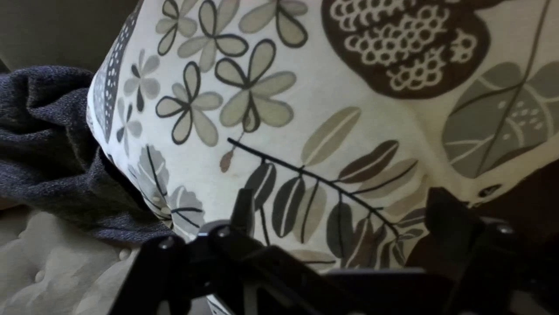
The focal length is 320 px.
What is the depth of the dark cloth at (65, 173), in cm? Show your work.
True size ≈ 25.7 cm
Edges: (13, 71), (99, 238)
Size in the image = √((99 − 13)² + (238 − 71)²) = 188 px
Depth = focal length × true size / size in the image = 320 × 25.7 / 188 = 43.7 cm
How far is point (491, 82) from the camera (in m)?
0.206
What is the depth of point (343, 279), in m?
0.092
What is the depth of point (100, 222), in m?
0.498
